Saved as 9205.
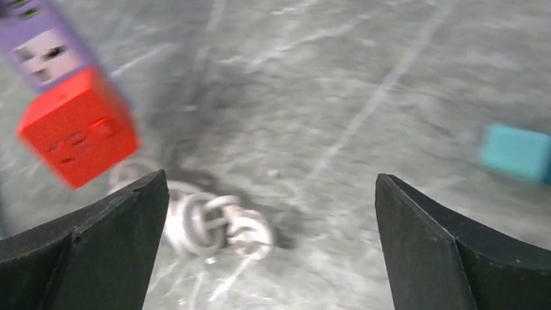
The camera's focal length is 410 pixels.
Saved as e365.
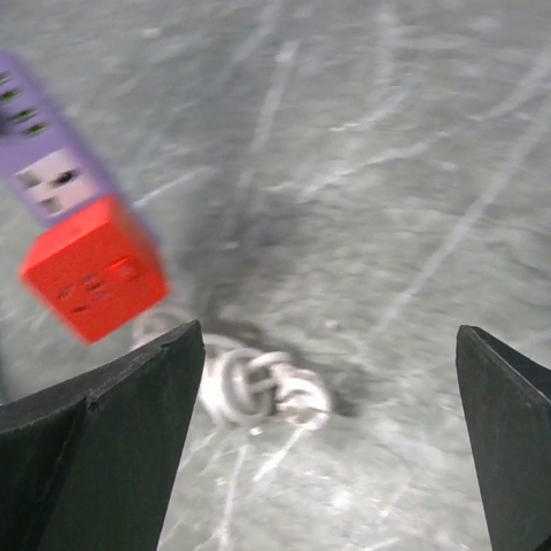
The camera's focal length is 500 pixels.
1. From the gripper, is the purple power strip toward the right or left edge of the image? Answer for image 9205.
Left
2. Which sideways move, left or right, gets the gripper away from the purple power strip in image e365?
Right
